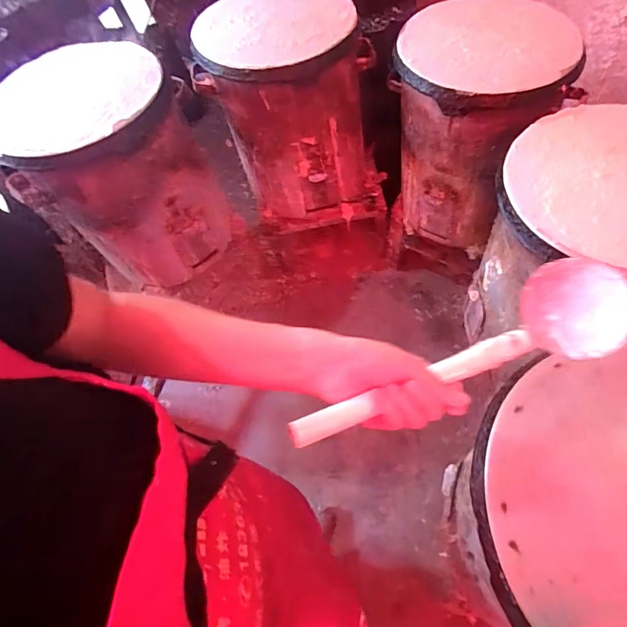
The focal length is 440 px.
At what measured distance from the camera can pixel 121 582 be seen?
23.4 cm

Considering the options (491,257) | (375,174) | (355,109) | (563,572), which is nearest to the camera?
(563,572)

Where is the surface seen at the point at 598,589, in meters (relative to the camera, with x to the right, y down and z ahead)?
(0.273, 0.260, 0.418)

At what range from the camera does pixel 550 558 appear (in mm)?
441

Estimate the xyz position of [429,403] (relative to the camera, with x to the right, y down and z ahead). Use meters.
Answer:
(0.097, 0.073, 0.361)

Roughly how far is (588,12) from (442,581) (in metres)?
1.560

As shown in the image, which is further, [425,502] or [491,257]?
[425,502]

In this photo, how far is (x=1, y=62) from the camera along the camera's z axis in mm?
1333

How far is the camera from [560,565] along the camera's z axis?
17.14 inches

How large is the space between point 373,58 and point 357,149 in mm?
226

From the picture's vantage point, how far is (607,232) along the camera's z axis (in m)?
0.587

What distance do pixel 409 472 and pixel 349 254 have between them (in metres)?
0.724

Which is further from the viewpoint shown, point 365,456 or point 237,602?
point 365,456

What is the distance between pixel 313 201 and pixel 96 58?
0.601 metres

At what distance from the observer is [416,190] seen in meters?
1.092

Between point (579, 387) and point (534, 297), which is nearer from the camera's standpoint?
point (534, 297)

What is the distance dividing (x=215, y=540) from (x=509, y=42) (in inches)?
38.65

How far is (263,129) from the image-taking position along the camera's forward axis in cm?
103.9

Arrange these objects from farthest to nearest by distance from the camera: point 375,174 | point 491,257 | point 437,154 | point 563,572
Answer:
point 375,174 > point 437,154 > point 491,257 > point 563,572

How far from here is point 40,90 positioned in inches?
36.50

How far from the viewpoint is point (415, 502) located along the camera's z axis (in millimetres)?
1196

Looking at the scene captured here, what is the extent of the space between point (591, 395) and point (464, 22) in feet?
2.735

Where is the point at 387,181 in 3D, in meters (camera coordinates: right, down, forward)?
(0.244, -0.434, 1.365)
